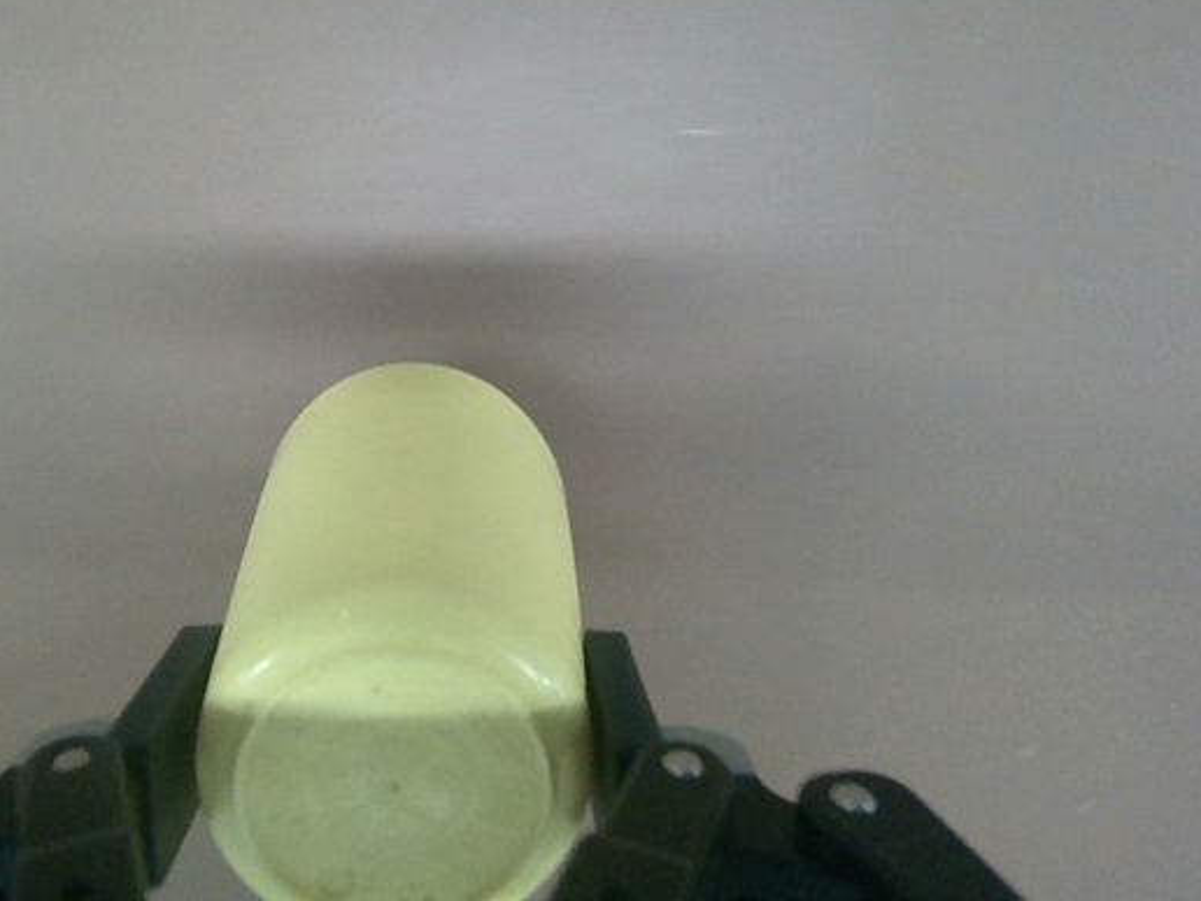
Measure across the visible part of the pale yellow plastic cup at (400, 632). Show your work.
Physical span ~ 5.4 cm
Edge pixels: (224, 632), (580, 632)
Span in the image = 580 - 224 = 356 px
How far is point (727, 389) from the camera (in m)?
0.32
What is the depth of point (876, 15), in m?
0.30
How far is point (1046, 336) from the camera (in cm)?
31.5
